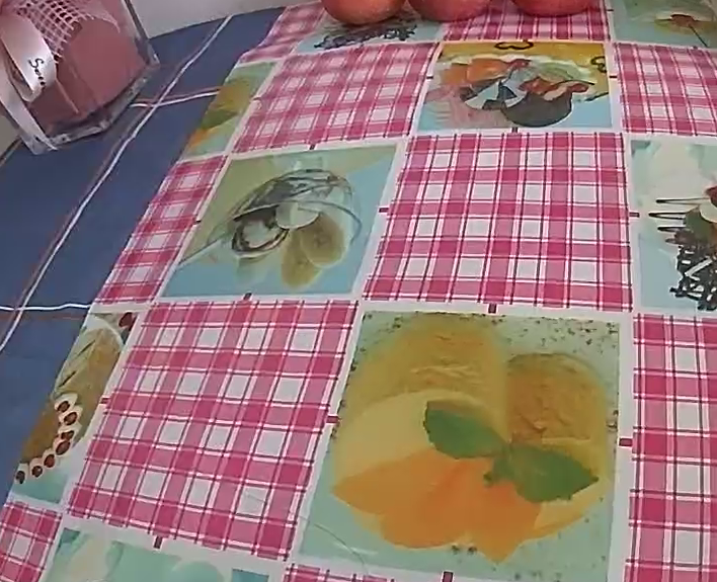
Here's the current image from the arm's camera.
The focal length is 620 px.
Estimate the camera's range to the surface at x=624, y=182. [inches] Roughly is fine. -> 12 inches
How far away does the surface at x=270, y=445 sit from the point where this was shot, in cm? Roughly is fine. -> 25 centimeters
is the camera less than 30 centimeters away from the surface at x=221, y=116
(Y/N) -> N
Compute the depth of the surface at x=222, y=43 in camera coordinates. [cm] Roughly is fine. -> 55 centimeters
